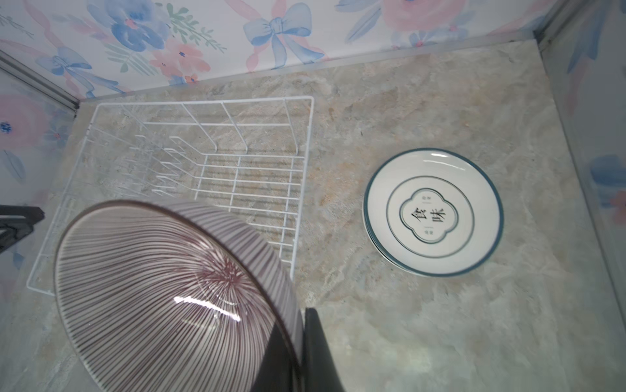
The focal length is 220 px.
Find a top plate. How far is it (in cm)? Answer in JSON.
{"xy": [433, 217], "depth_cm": 32.8}
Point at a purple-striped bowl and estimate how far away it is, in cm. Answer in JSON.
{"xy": [172, 283], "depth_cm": 12.4}
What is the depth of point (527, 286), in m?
0.304
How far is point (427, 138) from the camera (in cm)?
39.2
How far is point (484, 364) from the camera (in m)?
0.293
